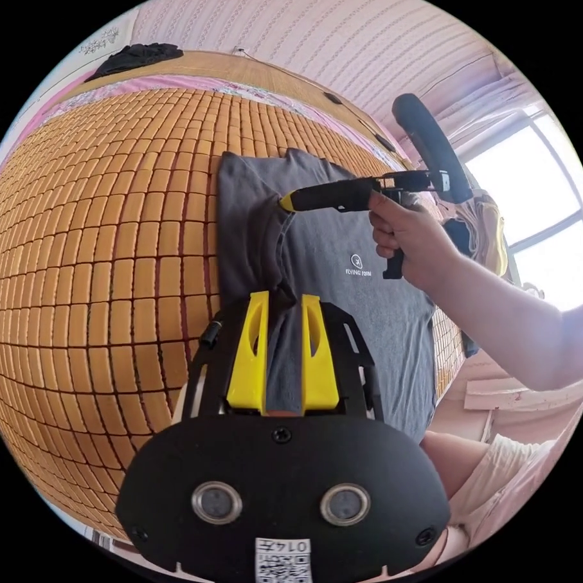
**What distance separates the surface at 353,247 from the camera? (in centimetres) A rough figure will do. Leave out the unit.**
30

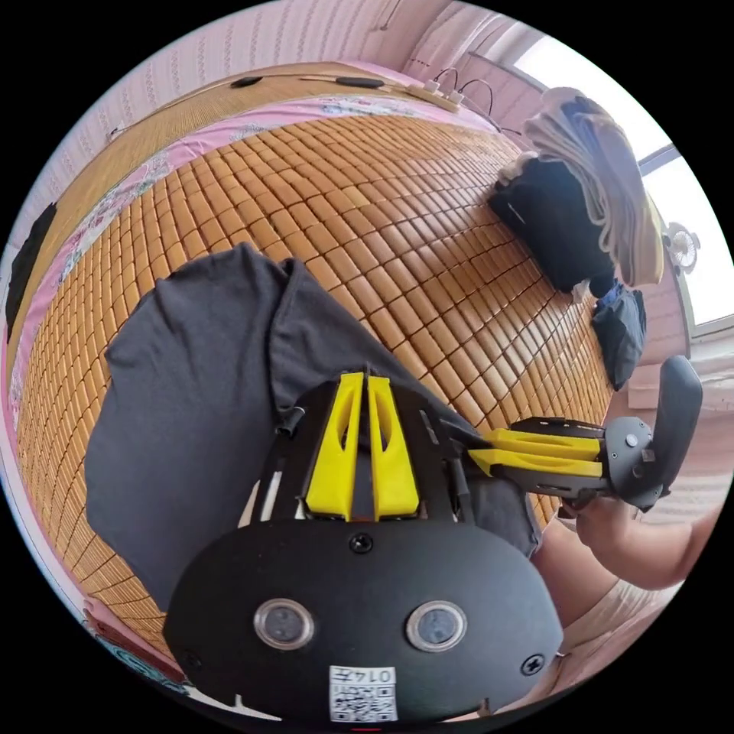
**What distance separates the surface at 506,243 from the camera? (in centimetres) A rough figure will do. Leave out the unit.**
28

